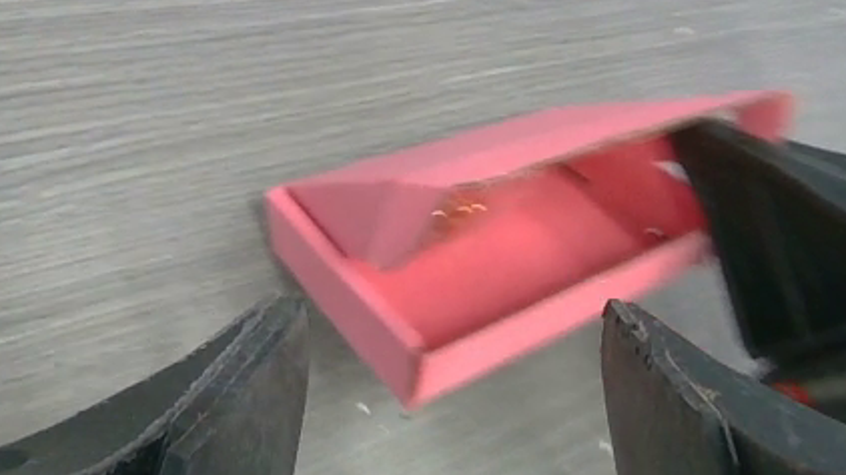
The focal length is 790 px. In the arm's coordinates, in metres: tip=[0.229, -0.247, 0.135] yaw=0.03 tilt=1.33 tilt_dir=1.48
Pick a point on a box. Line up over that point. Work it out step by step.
Box: at (456, 253)
Going straight down, the gripper lands at: (289, 420)
Gap right in the image ≈ 0.047 m
Gap up in the image ≈ 0.057 m
Image right, in the arm's axes = (cos(yaw), sin(yaw)) = (cos(0.03), sin(0.03)) = (1.000, 0.030)
Image up, in the arm's axes = (-sin(yaw), cos(yaw)) = (-0.030, 1.000)
Move = gap right × image right + gap up × image up = 0.047 × (1.000, 0.030) + 0.057 × (-0.030, 1.000) = (0.045, 0.058) m
New position = tip + move = (0.229, -0.247) + (0.045, 0.058) = (0.274, -0.189) m
Distance to move = √(0.045² + 0.058²) = 0.073 m
Lined up to begin with (within 0.02 m)? 0.073 ≥ 0.02, so no
